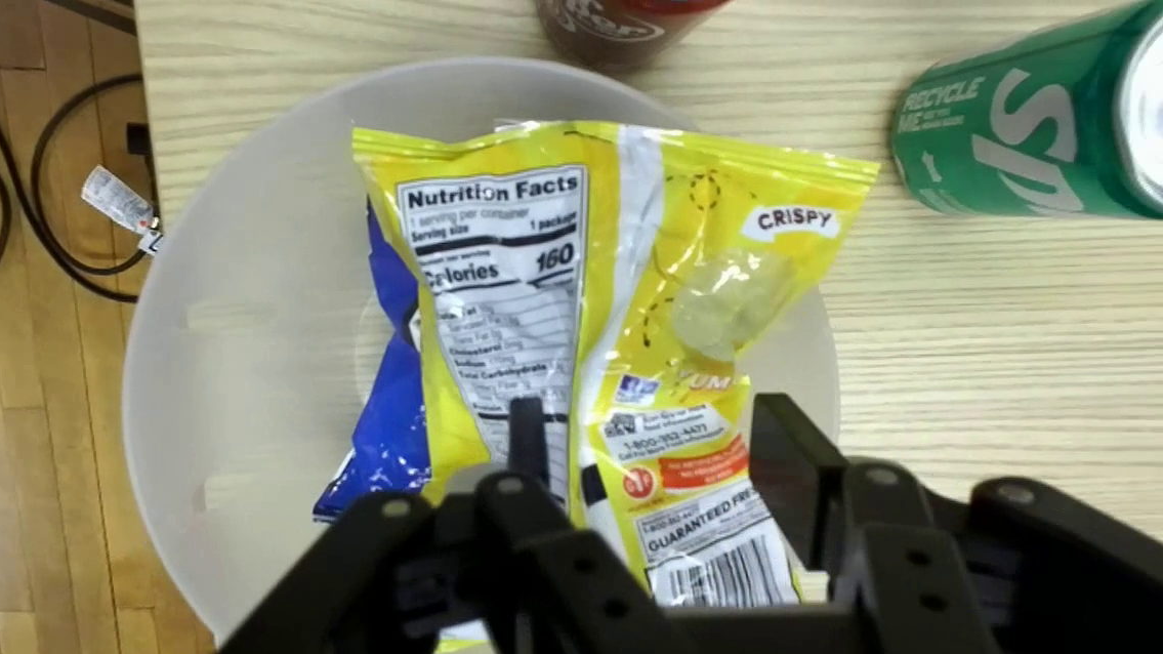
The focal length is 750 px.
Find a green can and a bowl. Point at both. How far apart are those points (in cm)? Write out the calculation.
Green can: at (1008, 133), depth ≈ 22.3 cm
Bowl: at (240, 389), depth ≈ 24.4 cm
Gap across the image ≈ 24.7 cm
Depth gap = 24.4 - 22.3 = 2.1 cm
Total distance = √(gap across the image² + depth gap²) = √(24.7² + 2.1²) = 24.8 cm
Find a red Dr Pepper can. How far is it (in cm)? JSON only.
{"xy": [626, 31], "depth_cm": 22.4}
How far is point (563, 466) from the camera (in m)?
0.185
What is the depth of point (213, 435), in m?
0.235
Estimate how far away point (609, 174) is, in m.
0.172
